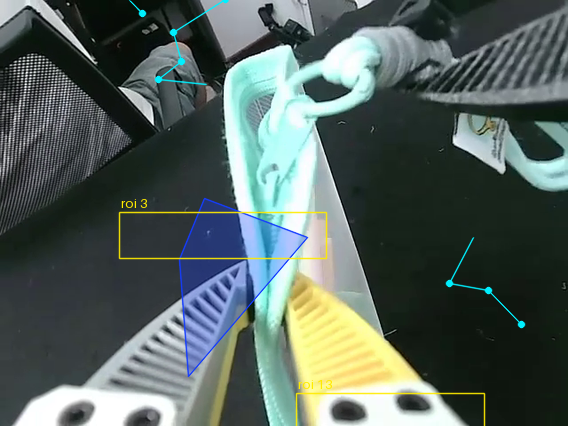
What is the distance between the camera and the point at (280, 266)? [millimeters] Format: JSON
{"value_mm": 120}

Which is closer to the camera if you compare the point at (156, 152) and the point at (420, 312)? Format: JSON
{"value": "point at (420, 312)"}

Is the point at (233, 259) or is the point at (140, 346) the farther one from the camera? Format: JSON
{"value": "point at (233, 259)"}

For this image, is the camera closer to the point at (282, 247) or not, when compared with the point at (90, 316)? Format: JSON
{"value": true}

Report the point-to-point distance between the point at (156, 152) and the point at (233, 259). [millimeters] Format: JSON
{"value_mm": 204}

